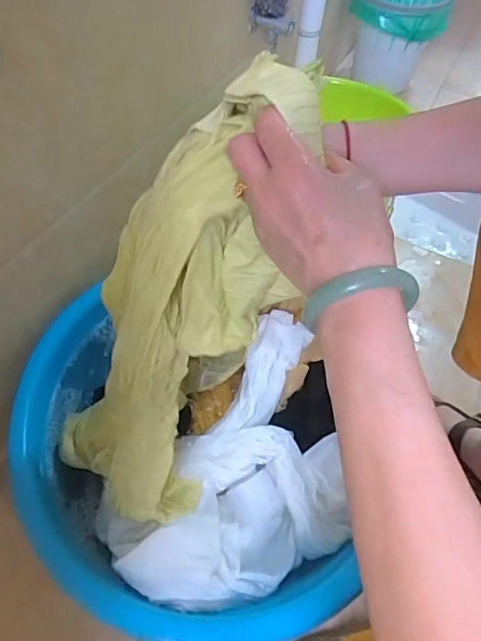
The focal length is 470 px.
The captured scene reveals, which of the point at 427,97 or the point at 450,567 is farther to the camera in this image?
the point at 427,97

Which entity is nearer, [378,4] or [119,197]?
[119,197]

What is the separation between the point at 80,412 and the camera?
2.072 ft

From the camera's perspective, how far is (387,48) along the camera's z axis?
1.226 m

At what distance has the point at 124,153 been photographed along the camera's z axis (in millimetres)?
679

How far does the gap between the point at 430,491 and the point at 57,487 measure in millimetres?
495

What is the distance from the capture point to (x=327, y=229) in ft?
0.839

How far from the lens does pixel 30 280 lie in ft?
1.990

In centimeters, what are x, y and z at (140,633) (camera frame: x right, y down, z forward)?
(-9.4, 29.1, 47.7)

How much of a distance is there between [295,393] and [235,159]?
433 mm

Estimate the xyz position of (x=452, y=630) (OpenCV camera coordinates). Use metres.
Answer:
(0.076, 0.110, 0.185)

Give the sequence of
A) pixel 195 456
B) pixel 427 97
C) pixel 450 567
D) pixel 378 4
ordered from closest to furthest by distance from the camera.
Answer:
pixel 450 567
pixel 195 456
pixel 378 4
pixel 427 97

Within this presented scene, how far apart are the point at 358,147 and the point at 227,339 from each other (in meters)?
0.190

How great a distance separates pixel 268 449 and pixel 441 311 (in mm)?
499

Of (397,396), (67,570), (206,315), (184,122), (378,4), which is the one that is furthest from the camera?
(378,4)

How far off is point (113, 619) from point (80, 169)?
50.1 cm

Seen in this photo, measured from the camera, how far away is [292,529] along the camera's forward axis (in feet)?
1.883

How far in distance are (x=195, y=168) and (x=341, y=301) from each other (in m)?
0.166

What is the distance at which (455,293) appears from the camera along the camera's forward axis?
0.946 meters

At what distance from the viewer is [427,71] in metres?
1.486

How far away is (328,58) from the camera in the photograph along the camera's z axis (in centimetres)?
141.3

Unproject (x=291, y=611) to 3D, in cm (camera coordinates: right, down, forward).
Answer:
(5.0, 28.6, 50.6)

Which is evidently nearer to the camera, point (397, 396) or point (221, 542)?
point (397, 396)
